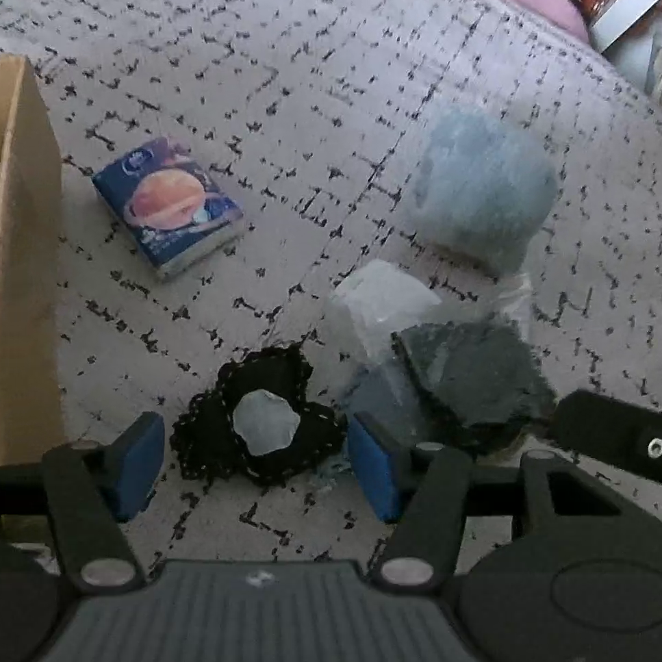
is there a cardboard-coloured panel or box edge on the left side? Yes, a brown cardboard-like edge runs along the left side.
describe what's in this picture A gripper with blue-padded fingers is over a pale patterned fabric holding a small printed packet, a fluffy light blue item, a black stitched-edge piece with a whitish centre, and a dark item near some clear plastic.
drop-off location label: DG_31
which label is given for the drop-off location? The drop-off location label is DG_31.
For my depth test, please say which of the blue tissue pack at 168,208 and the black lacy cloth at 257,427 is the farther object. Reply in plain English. Given the blue tissue pack at 168,208 and the black lacy cloth at 257,427, the farther one from the lens is the blue tissue pack.
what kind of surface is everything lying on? The items are on a pale fabric surface with a pattern of broken dark lines.
